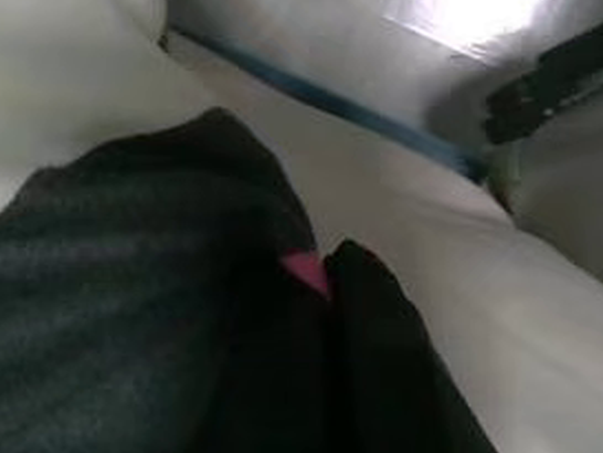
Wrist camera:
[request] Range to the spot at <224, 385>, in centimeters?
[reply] 8.3
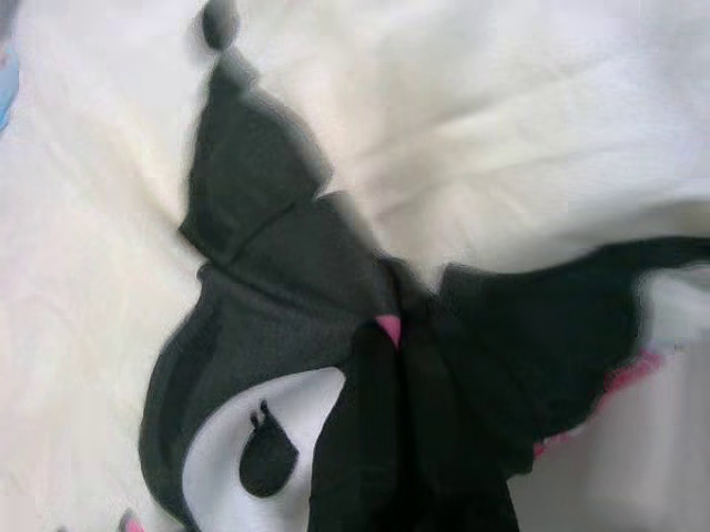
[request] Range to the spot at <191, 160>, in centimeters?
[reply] 13.5
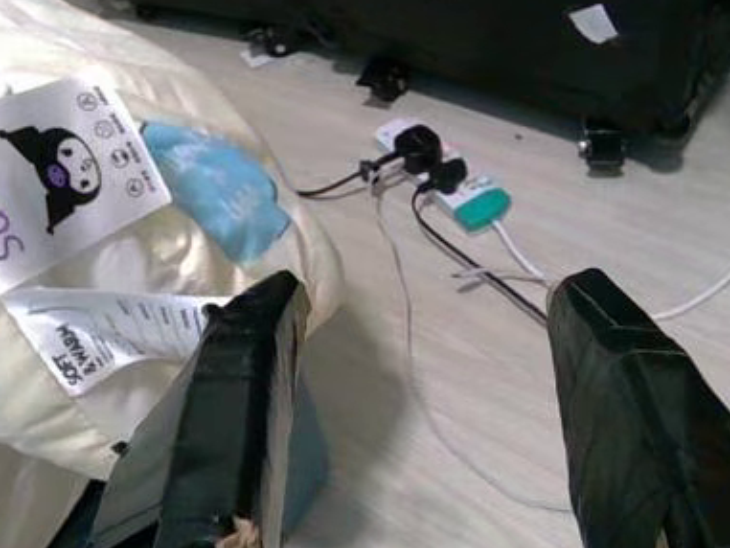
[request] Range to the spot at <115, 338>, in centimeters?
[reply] 27.4
